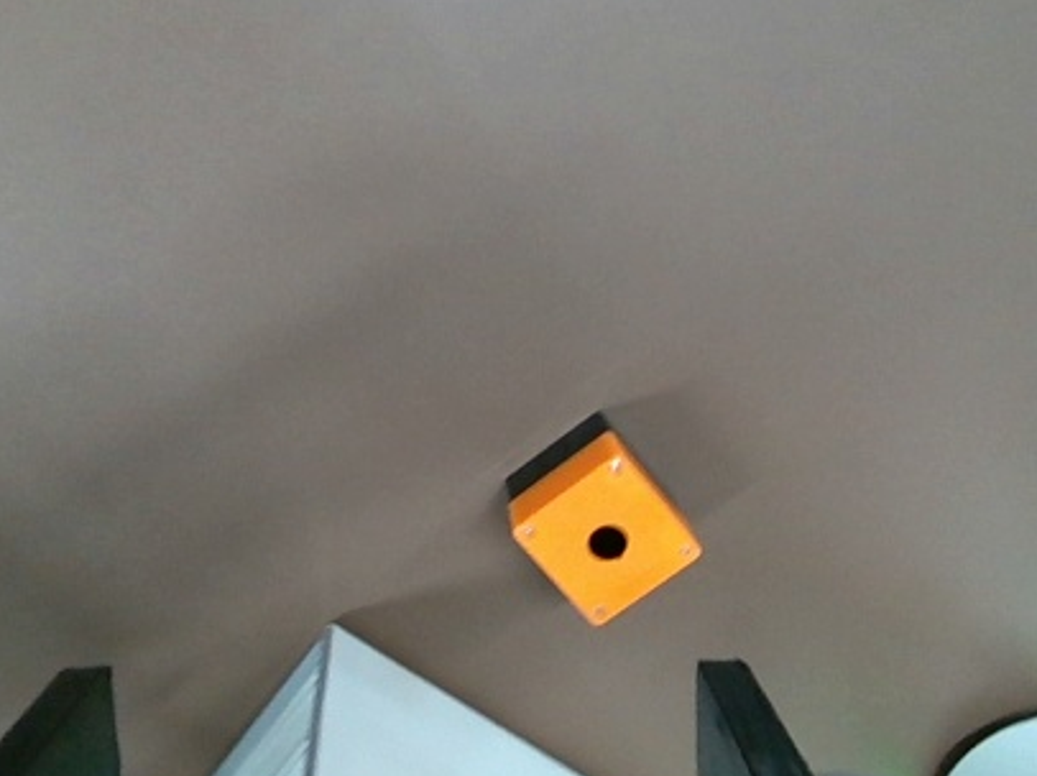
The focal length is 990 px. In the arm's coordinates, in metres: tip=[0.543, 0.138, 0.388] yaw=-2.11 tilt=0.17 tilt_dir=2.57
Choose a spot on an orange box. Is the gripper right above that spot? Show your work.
Orange box: at (593, 516)
Going straight down, the gripper lands at: (447, 231)
Error right in the image ≈ 0.077 m
Error up in the image ≈ -0.144 m
Image right, in the arm's axes = (cos(yaw), sin(yaw)) = (cos(-2.11), sin(-2.11)) = (-0.513, -0.858)
Image up, in the arm's axes = (-sin(yaw), cos(yaw)) = (0.858, -0.513)
Move = error right × image right + error up × image up = 0.077 × (-0.513, -0.858) + (-0.144) × (0.858, -0.513) = (-0.163, 0.008) m
Goal = tip + move = (0.543, 0.138) + (-0.163, 0.008) = (0.380, 0.146) m
Distance to move = √((-0.163)² + 0.008²) = 0.163 m
Lined up (within 0.02 m)? 0.163 ≥ 0.02, so no
